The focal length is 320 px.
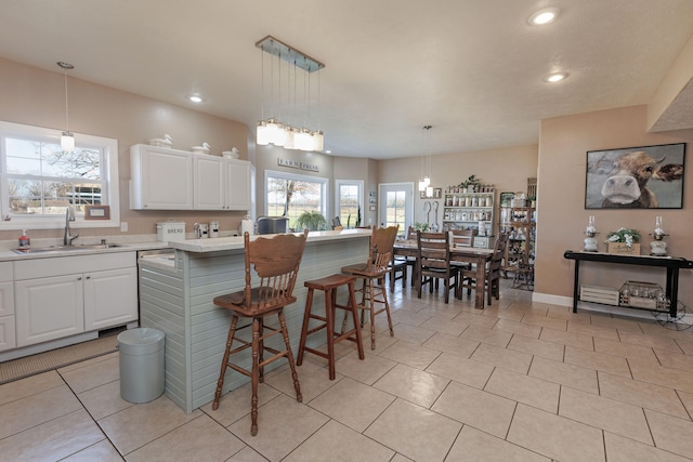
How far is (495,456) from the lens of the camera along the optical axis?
165cm

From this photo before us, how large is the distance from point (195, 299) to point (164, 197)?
2333 millimetres

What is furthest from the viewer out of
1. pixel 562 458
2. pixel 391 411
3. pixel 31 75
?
pixel 31 75

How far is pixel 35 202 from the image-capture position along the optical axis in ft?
10.6

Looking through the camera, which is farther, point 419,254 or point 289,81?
point 419,254

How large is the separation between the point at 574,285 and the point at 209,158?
5097mm

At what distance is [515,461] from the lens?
161 cm

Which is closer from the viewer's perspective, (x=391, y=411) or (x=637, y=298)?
(x=391, y=411)

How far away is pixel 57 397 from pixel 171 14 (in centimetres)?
277

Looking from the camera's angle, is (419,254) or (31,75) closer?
(31,75)

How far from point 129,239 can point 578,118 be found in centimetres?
592

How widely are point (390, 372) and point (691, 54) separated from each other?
3.32 m

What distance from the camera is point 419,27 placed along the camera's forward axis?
92.5 inches

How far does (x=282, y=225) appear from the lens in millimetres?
4953

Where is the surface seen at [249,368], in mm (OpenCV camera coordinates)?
(-723, 1027, 2363)

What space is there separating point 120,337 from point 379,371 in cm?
186

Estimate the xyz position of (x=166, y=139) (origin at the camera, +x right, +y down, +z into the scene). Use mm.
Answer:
(-2215, -1131, 3889)

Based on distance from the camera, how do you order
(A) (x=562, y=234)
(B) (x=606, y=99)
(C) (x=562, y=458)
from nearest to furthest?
(C) (x=562, y=458) → (B) (x=606, y=99) → (A) (x=562, y=234)

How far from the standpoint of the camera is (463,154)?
273 inches

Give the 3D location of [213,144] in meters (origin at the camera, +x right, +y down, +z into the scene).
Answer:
(-1.91, -1.25, 4.55)

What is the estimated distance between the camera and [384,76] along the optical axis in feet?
10.4

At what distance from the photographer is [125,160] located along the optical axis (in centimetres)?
370

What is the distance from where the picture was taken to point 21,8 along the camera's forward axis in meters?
2.20
